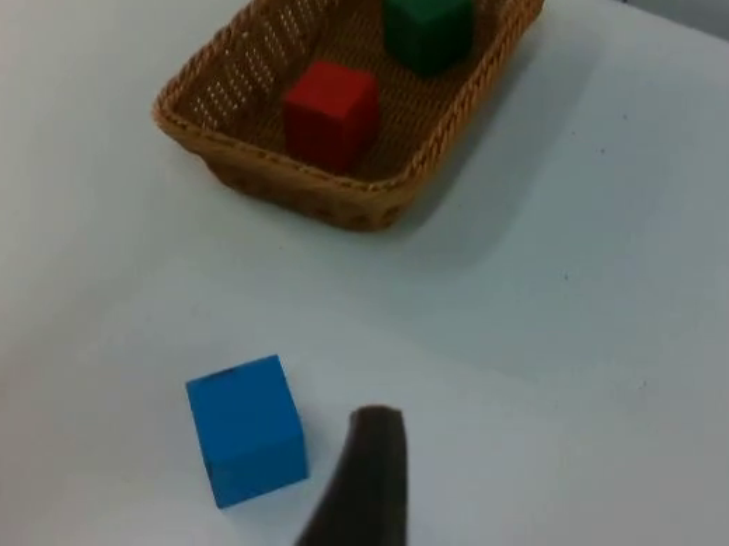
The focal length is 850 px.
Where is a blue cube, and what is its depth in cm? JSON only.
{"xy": [250, 430], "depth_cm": 42.0}
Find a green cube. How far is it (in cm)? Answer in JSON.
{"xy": [426, 13], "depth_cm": 62.6}
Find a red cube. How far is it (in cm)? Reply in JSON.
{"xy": [331, 111], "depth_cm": 55.9}
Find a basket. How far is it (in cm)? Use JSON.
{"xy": [318, 10], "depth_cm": 69.5}
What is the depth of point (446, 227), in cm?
57.1
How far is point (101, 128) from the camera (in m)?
0.651
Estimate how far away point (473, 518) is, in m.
0.436
